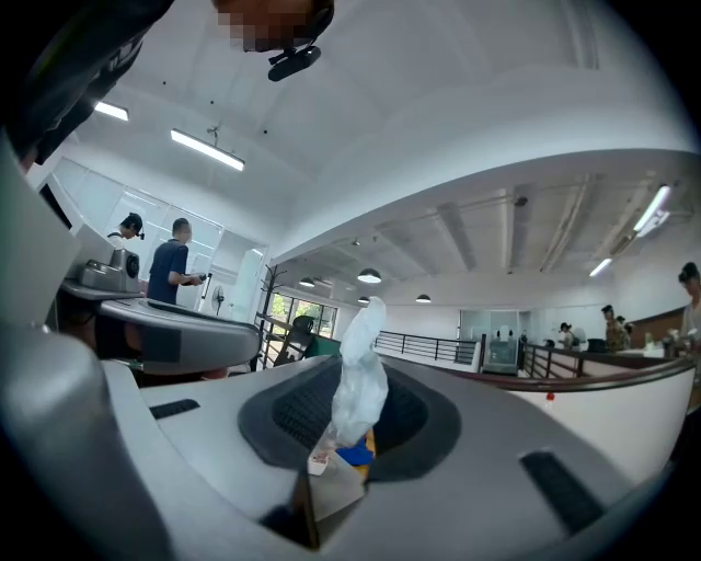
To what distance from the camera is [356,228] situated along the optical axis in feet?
5.644

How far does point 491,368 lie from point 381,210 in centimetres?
735.8

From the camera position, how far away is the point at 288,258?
3.059 metres

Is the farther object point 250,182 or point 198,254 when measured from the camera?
point 250,182

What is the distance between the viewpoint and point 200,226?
2.362 m

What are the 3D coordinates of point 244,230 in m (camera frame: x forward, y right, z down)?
(2.910, -2.129, -0.934)

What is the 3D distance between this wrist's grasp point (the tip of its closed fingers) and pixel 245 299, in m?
3.607

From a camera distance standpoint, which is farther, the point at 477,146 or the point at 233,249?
the point at 233,249

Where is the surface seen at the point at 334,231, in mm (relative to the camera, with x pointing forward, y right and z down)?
(1871, -194, -529)

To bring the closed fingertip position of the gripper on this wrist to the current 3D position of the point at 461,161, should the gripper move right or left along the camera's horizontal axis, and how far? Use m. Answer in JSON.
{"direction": "right", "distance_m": 0.778}

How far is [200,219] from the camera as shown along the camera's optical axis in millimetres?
2364

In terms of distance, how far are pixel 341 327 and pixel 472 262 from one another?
230.76 inches

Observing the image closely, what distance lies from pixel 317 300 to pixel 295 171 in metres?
5.032

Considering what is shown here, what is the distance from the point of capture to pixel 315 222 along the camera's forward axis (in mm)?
2241

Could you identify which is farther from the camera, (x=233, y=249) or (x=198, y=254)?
(x=233, y=249)

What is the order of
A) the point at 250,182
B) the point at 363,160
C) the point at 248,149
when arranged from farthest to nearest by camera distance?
the point at 250,182, the point at 248,149, the point at 363,160

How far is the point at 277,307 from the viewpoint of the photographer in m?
6.422

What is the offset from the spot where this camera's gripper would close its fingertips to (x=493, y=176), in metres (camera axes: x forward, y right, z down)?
(0.650, 0.907, -0.690)

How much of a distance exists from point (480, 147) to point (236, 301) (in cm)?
441.1

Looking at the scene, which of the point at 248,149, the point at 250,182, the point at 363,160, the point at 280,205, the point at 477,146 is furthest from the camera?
the point at 280,205

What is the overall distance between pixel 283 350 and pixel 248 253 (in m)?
2.743

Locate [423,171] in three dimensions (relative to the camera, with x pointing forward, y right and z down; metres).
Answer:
(1.116, 0.568, -0.837)

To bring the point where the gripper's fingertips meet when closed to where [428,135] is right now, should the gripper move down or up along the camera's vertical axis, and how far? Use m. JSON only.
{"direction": "up", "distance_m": 1.383}

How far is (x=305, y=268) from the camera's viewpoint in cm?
654.0

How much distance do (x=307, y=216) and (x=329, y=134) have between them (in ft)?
4.512

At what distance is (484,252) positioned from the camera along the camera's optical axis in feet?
12.999

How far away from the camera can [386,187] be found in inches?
54.17
